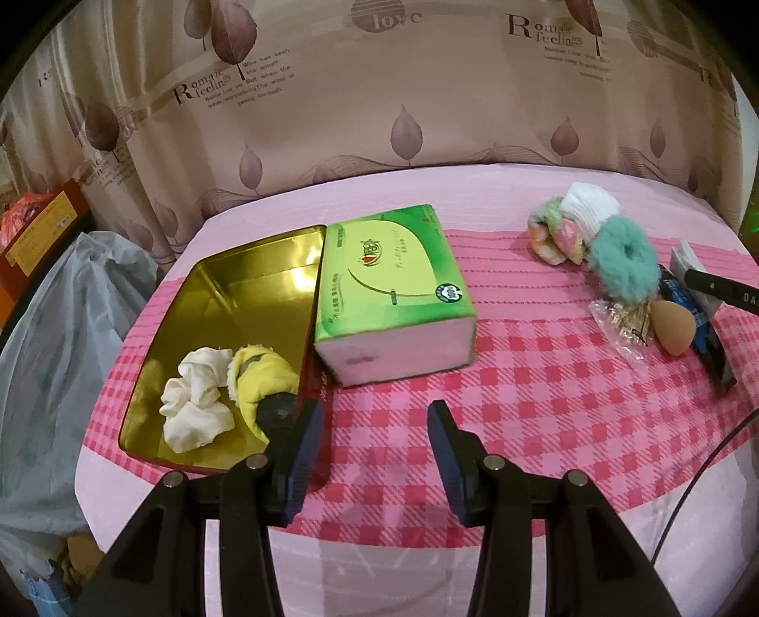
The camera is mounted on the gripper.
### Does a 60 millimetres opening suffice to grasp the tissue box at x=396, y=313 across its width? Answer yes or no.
no

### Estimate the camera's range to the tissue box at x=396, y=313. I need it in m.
about 0.163 metres

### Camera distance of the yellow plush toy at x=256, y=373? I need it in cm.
about 18.9 centimetres

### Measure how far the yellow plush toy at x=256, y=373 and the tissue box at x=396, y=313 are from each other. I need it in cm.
about 10.5 centimetres

